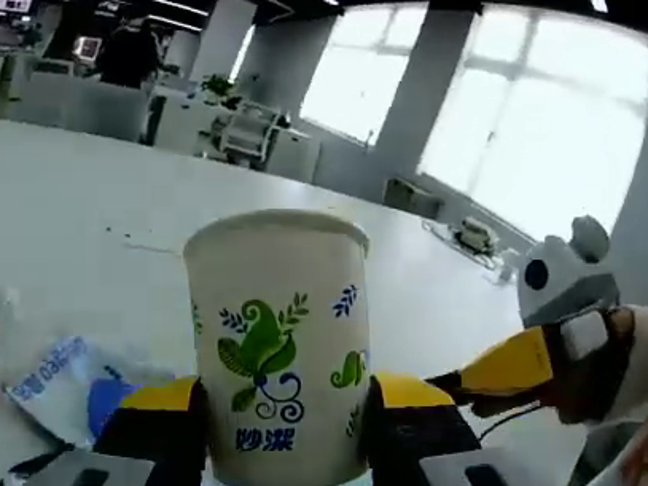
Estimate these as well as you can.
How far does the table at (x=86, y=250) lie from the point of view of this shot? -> 1.2 feet.
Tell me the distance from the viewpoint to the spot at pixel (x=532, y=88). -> 6.7 feet.
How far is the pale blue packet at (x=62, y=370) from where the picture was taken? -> 0.6 feet.
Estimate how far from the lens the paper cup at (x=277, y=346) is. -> 0.3 feet.
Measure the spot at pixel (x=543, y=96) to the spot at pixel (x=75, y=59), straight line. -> 11.4 feet.
